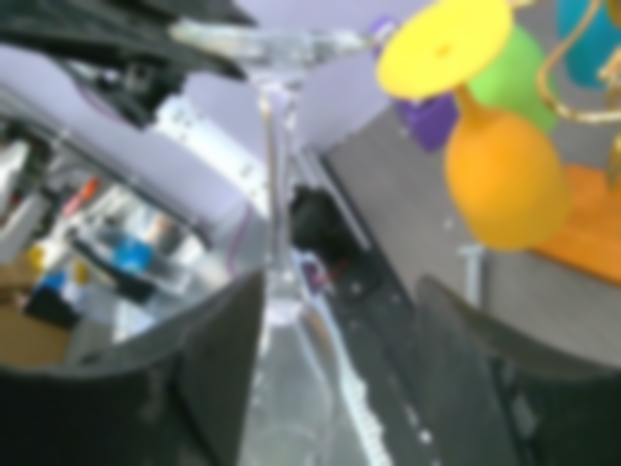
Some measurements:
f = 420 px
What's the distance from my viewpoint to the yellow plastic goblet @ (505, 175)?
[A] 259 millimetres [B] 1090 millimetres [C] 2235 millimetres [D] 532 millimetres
[A] 259 millimetres
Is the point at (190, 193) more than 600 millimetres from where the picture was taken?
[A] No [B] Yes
[B] Yes
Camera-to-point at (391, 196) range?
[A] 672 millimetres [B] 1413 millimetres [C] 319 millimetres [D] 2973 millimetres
[A] 672 millimetres
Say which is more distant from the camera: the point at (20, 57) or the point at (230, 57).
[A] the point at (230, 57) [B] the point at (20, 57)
[B] the point at (20, 57)
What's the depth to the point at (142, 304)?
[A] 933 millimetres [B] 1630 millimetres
[A] 933 millimetres
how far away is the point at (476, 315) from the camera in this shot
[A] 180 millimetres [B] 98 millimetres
[B] 98 millimetres
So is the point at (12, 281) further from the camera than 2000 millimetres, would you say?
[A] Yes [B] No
[A] Yes
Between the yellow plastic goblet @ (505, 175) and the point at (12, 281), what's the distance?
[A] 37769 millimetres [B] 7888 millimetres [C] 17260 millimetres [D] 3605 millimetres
[D] 3605 millimetres
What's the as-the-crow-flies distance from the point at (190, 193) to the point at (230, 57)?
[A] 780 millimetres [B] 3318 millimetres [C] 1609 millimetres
[A] 780 millimetres
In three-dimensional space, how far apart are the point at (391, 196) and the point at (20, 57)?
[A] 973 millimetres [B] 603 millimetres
[B] 603 millimetres
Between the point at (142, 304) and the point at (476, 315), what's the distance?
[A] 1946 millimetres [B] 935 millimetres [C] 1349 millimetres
[B] 935 millimetres
